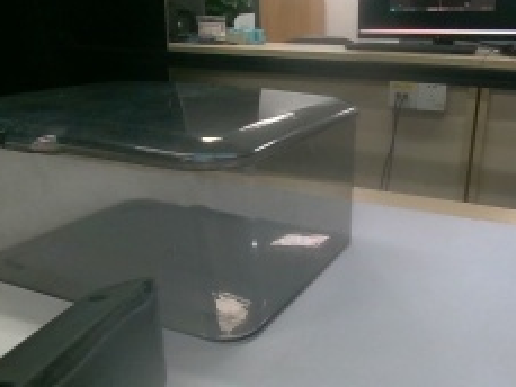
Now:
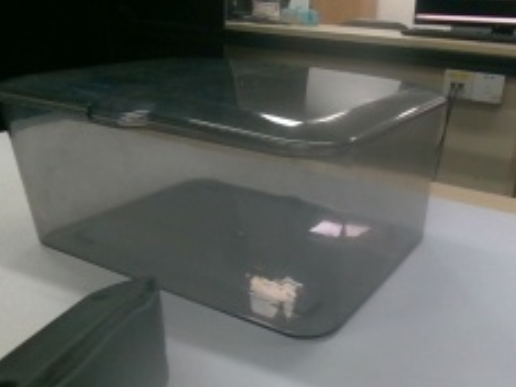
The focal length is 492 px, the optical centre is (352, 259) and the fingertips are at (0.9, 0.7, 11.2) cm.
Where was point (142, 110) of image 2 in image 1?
[50, 135]
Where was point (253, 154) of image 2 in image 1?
[160, 170]
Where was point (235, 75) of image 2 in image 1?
[172, 96]
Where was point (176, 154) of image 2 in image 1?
[93, 175]
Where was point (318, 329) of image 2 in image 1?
[239, 332]
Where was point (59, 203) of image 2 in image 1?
out of view
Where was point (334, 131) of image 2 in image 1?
[239, 144]
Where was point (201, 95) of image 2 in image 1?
[114, 117]
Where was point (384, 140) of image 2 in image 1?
[291, 150]
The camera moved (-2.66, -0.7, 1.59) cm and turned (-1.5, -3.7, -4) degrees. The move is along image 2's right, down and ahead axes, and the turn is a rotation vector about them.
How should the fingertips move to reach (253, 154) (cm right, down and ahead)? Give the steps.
Same point in image 1: (160, 170)
Lens distortion: small
Corrected for the turn = (160, 170) rotated by (1.5, 3.7, 4) degrees = (202, 147)
Parallax in x = 202 - 253 = -51 px
Pixels from centre = 202 - 352 = -150 px
Depth = (focal length * move right - pixels from centre * move ahead) / parallax = (492 * (-2.66) - (-150) * 1.59) / (-51) = (-1308.72 - (-238.5)) / (-51) = -1070.22 / (-51) = 21.0 cm
Right of the camera = (x - centre x) * depth / focal length = (253 - 352) * 21.0 / 492 = -4.2 cm
Down from the camera = (y - centre y) * depth / focal length = (154 - 259) * 21.0 / 492 = -4.5 cm
From the fingertips = (right, down, depth) - fingertips = (-4.2, -4.5, 21.0) - (0.9, 0.7, 11.2) = (-5.1, -5.2, 9.8) cm
If I closed now, would that point be between the fingertips? no
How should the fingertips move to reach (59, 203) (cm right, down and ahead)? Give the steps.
Same point in image 1: out of view, so can't triangulate
Depth ≈ 29.1 cm
Right of the camera ≈ -17.5 cm
Down from the camera ≈ -3.4 cm
From the fingertips = (right, down, depth) - fingertips = (-17.5, -3.4, 29.1) - (0.9, 0.7, 11.2) = (-18.4, -4.1, 17.9) cm
If I closed now, would that point be between the fingertips? no
